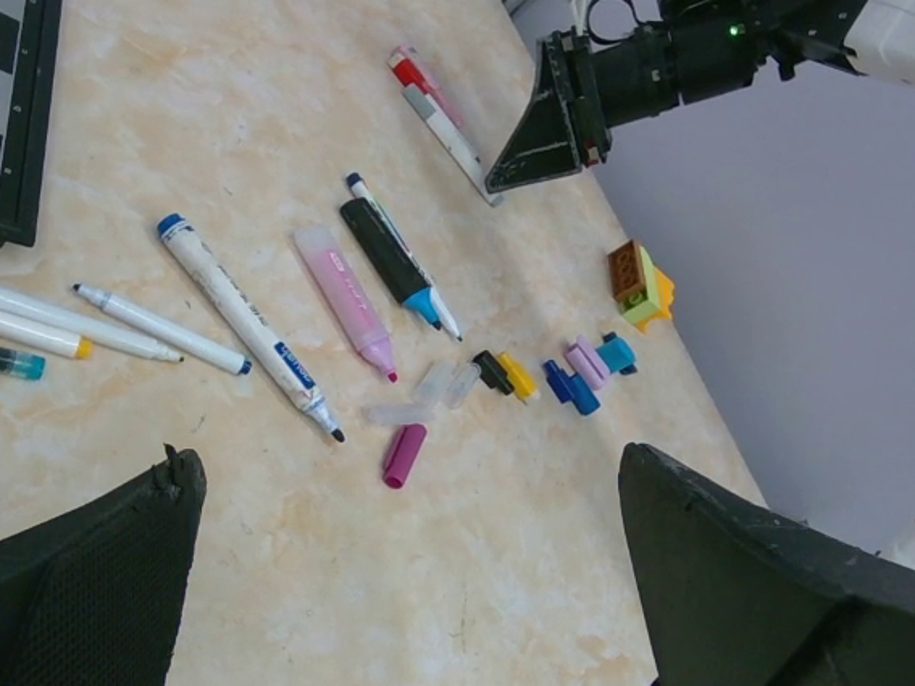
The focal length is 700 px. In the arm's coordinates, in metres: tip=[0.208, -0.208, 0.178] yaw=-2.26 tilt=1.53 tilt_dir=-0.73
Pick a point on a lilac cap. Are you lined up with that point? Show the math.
Lilac cap: at (402, 452)
Where the gripper would land if it went straight down: (118, 637)
Gap right in the picture: about 0.122 m
Gap up in the picture: about 0.120 m
Picture right, in the arm's axes = (cos(yaw), sin(yaw)) = (cos(-2.26), sin(-2.26)) = (-0.636, -0.772)
Picture up, in the arm's axes = (-sin(yaw), cos(yaw)) = (0.772, -0.636)
Move = gap right * picture right + gap up * picture up = 0.122 * (-0.636, -0.772) + 0.120 * (0.772, -0.636) = (0.015, -0.171) m
New position = tip + move = (0.208, -0.208) + (0.015, -0.171) = (0.223, -0.379) m
Distance to move = sqrt(0.015^2 + (-0.171)^2) = 0.172 m
Lined up (within 0.02 m)? 0.172 >= 0.02, so no
